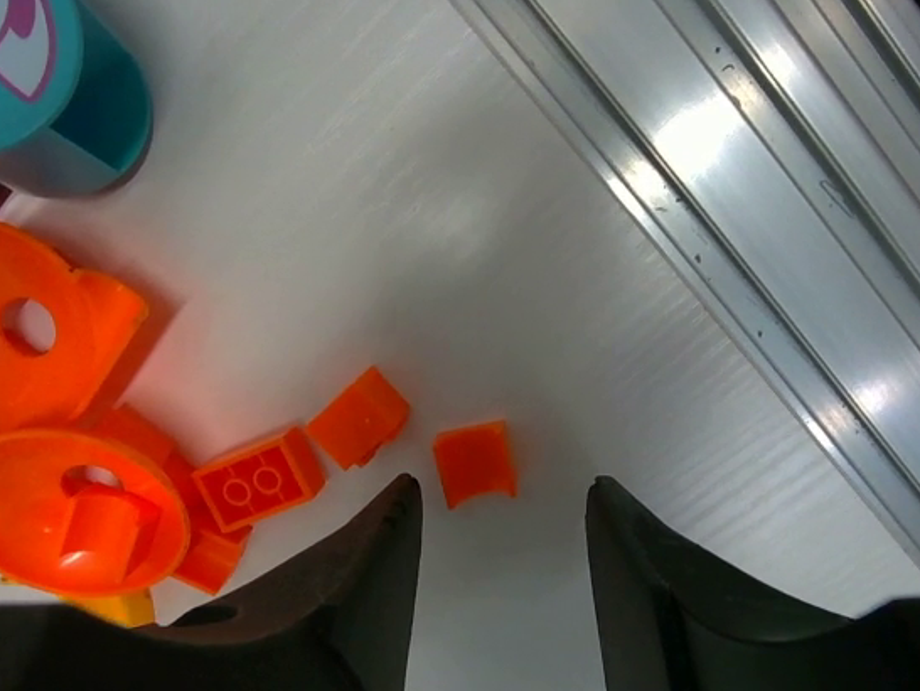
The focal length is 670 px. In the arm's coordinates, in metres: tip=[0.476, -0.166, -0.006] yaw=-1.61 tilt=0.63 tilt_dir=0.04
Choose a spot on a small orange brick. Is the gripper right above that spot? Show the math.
Small orange brick: pixel (273, 476)
Where the gripper would land: (504, 488)
Error right in the picture ≈ -0.051 m
Error up in the picture ≈ 0.004 m
Picture right, in the arm's axes = (cos(yaw), sin(yaw)) = (cos(-1.61), sin(-1.61)) = (-0.039, -0.999)
Picture up, in the arm's axes = (-sin(yaw), cos(yaw)) = (0.999, -0.039)
Move = error right * picture right + error up * picture up = -0.051 * (-0.039, -0.999) + 0.004 * (0.999, -0.039) = (0.006, 0.051) m
New position = tip + move = (0.476, -0.166) + (0.006, 0.051) = (0.482, -0.115) m
Length of the move = sqrt(0.006^2 + 0.051^2) = 0.051 m
Lined up (within 0.02 m)? 0.051 >= 0.02, so no
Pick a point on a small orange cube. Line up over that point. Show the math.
Small orange cube: pixel (476, 467)
Where the gripper would land: (504, 488)
Error right in the picture ≈ -0.006 m
Error up in the picture ≈ 0.005 m
Picture right, in the arm's axes = (cos(yaw), sin(yaw)) = (cos(-1.61), sin(-1.61)) = (-0.039, -0.999)
Picture up, in the arm's axes = (-sin(yaw), cos(yaw)) = (0.999, -0.039)
Move = error right * picture right + error up * picture up = -0.006 * (-0.039, -0.999) + 0.005 * (0.999, -0.039) = (0.005, 0.006) m
New position = tip + move = (0.476, -0.166) + (0.005, 0.006) = (0.481, -0.160) m
Length of the move = sqrt(0.005^2 + 0.006^2) = 0.008 m
Lined up already (within 0.02 m)? 0.008 < 0.02, so yes
